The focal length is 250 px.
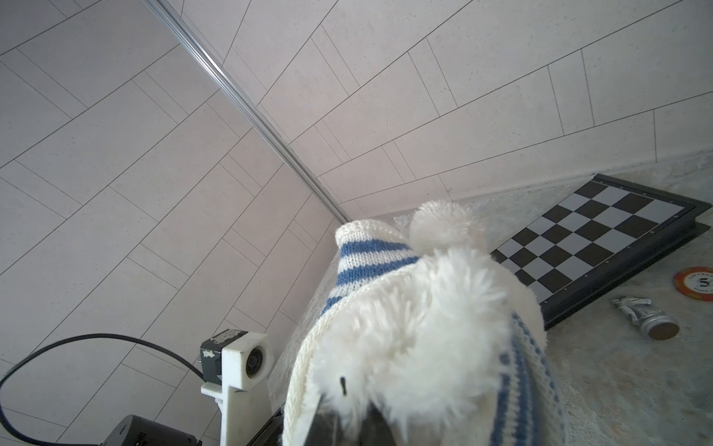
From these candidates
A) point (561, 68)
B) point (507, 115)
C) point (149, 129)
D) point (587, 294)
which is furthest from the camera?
point (149, 129)

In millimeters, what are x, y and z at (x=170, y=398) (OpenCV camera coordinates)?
(-416, 354, 602)

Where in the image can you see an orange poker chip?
(694,288)

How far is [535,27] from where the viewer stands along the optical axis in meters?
0.358

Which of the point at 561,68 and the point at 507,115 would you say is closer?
the point at 561,68

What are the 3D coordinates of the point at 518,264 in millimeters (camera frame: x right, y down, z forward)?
(269, 35, 382)

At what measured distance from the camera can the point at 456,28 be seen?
39.9 centimetres

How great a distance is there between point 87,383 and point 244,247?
41.6 centimetres

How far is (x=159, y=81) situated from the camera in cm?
63.5

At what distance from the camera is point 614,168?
42.9 centimetres

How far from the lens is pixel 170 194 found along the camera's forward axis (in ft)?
2.085

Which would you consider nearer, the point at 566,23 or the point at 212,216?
the point at 566,23

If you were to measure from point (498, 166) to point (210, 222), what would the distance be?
71.8cm

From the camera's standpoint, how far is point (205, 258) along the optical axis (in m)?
0.672

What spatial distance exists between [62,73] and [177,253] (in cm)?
42.2

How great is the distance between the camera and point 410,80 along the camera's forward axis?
488 mm

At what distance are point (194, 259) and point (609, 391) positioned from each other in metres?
0.791

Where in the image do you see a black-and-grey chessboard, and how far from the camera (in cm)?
(601,239), 33.2 cm

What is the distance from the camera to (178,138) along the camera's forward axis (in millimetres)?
654
